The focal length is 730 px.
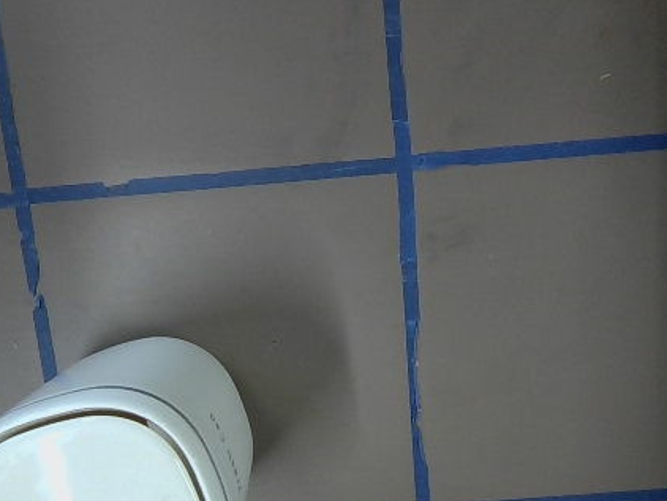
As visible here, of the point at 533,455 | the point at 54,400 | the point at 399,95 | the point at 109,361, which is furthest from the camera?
the point at 533,455

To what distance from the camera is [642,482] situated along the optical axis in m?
0.488

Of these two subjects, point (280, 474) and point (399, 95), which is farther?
point (280, 474)

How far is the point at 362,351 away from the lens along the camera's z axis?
48.0 centimetres

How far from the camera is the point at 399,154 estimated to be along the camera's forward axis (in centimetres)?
45.8

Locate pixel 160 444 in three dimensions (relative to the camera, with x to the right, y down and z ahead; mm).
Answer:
(-84, 94, 350)

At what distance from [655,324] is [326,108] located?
0.832ft

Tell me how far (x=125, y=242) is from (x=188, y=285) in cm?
4.8

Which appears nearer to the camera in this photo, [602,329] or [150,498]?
[150,498]

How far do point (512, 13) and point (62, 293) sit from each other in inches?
13.11

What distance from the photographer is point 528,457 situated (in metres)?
0.488

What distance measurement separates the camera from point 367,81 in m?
0.451

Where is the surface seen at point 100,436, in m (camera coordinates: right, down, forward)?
(-0.112, 0.090, 0.349)

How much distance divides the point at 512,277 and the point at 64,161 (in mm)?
294

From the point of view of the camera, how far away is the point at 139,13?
1.471 feet

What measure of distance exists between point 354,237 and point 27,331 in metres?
0.225

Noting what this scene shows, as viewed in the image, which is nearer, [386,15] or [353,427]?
[386,15]

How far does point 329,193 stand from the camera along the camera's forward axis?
46.3 centimetres

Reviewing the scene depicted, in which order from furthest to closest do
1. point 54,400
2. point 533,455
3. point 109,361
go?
point 533,455
point 109,361
point 54,400

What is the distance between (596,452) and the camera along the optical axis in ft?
1.595

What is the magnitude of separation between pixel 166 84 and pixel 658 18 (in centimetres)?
29.8

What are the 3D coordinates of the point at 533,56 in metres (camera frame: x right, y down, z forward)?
(0.121, -0.117, 0.445)

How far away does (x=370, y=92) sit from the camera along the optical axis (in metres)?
0.452
